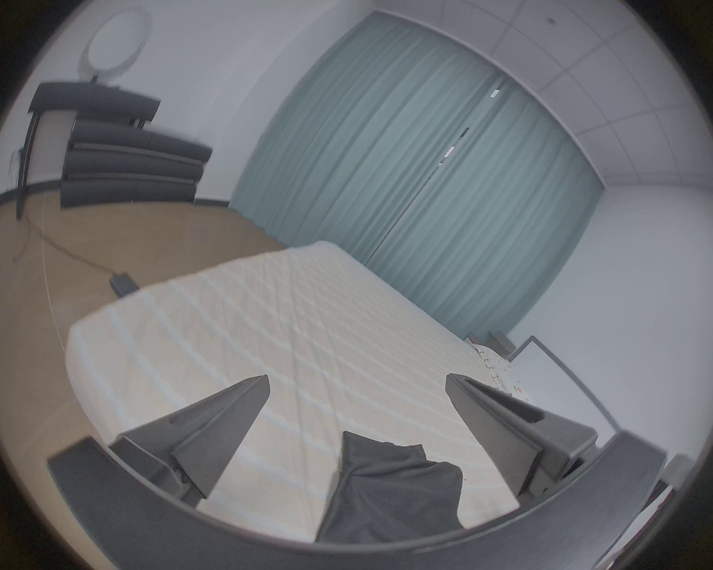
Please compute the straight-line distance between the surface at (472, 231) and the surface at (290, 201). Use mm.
~1701 millimetres

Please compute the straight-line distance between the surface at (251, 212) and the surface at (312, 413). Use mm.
~2068 millimetres

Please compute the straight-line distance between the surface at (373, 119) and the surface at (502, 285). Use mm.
~1949 millimetres

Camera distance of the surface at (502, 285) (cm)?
~158.4 centimetres

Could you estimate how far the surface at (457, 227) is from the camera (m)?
~1.521 metres

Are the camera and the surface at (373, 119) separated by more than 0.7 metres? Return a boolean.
true

